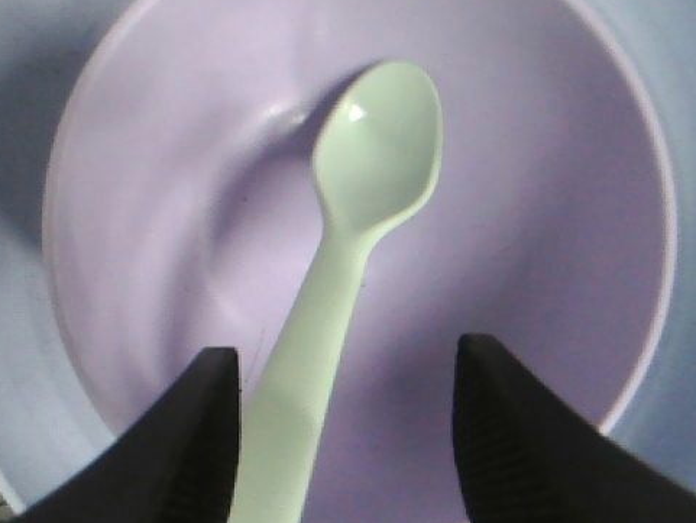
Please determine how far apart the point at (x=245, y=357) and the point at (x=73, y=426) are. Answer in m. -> 0.046
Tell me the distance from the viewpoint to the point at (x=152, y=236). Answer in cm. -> 18.2
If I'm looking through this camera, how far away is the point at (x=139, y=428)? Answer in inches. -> 3.5
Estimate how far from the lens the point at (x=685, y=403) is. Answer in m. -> 0.209
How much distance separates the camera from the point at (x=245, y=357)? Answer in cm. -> 19.9
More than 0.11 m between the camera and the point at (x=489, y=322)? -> yes
